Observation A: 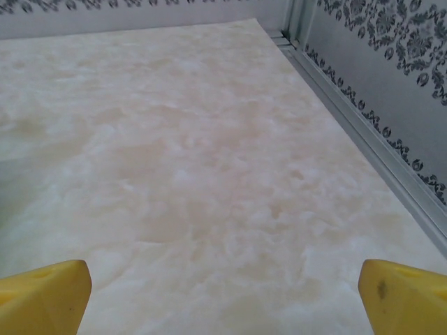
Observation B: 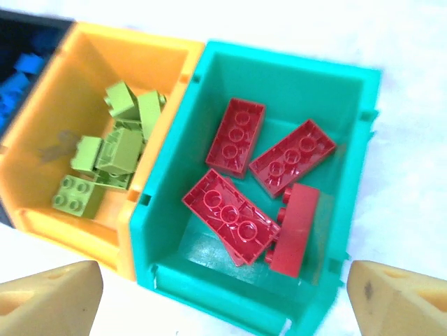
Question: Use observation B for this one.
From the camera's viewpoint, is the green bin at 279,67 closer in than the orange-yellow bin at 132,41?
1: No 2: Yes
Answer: 2

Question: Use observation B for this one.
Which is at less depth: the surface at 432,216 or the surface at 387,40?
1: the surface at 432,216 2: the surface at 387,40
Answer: 1

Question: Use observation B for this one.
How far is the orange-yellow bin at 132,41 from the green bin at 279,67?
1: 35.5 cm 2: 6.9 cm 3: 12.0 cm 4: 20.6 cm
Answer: 3

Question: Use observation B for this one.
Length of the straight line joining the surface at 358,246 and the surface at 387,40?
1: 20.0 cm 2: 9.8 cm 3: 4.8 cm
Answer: 1

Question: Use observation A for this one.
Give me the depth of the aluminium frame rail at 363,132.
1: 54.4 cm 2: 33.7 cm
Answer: 2

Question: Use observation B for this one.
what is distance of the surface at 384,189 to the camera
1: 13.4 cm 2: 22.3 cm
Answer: 2

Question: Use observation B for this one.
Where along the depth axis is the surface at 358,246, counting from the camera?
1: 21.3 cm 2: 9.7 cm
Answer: 1

